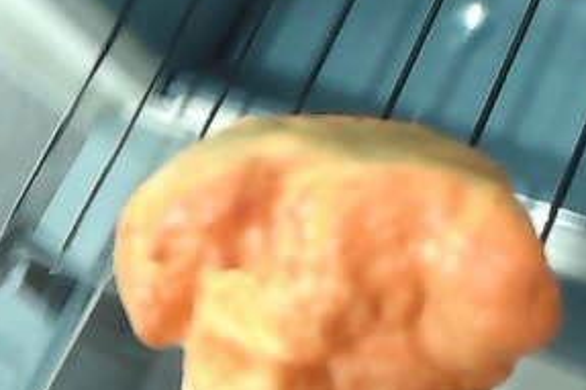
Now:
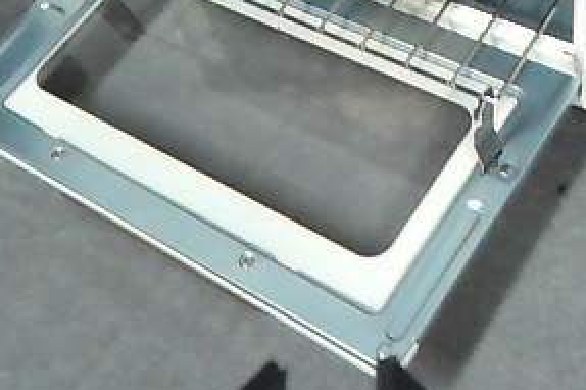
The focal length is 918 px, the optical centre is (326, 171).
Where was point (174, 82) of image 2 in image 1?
out of view
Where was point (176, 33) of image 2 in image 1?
hidden
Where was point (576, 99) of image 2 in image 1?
out of view
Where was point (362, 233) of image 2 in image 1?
out of view
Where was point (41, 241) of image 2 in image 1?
out of view
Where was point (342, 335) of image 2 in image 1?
out of view
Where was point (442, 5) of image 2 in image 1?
out of view
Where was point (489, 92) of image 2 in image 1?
out of view
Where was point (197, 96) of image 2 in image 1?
out of view
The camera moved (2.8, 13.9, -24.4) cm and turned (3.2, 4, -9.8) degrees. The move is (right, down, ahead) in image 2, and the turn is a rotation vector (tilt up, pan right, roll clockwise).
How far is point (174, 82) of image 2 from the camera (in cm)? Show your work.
Match in image 1: out of view, so can't triangulate
Estimated depth ≈ 51.8 cm
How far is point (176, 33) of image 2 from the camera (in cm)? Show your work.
Match in image 1: hidden, so can't triangulate
Estimated depth ≈ 53.7 cm
